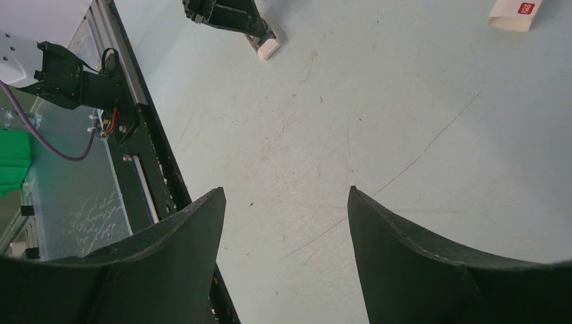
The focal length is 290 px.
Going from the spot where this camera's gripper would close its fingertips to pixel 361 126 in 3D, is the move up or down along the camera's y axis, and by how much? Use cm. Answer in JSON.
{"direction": "up", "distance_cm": 5.4}

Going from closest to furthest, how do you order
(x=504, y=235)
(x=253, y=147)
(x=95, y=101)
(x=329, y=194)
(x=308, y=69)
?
(x=504, y=235) → (x=329, y=194) → (x=308, y=69) → (x=253, y=147) → (x=95, y=101)

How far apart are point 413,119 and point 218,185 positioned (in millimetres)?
262

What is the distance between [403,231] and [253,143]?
301 millimetres

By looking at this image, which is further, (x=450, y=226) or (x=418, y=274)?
(x=450, y=226)

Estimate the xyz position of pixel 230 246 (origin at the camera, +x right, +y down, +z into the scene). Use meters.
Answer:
(-0.077, 0.110, 0.383)

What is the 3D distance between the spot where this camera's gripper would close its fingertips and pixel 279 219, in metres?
0.201

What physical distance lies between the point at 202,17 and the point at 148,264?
289 mm

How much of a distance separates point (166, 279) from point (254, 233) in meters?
0.290

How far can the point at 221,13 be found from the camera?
0.316 m

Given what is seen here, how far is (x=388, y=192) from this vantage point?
279 mm

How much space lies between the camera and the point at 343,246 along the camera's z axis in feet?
0.977

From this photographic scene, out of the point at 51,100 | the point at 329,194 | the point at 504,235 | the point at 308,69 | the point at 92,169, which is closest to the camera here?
the point at 504,235

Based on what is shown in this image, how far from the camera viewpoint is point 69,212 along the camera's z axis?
0.642 metres

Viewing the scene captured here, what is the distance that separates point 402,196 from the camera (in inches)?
10.70

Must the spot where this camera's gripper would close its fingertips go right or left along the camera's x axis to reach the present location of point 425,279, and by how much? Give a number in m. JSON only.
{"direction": "right", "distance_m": 0.033}

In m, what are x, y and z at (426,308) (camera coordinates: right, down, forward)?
(0.032, 0.034, 0.067)

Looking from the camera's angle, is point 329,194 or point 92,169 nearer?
point 329,194

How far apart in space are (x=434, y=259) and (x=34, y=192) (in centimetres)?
100.8

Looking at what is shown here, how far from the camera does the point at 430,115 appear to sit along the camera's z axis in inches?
10.44

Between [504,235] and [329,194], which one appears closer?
[504,235]

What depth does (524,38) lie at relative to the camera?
0.763 feet

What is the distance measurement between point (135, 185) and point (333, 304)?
39.3cm

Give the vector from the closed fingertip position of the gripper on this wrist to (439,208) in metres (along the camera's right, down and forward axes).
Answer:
(0.134, 0.024, 0.104)

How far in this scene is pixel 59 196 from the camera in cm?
68.1

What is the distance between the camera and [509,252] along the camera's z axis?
0.224 metres

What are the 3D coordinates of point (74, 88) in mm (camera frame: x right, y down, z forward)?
(-354, -123, 476)
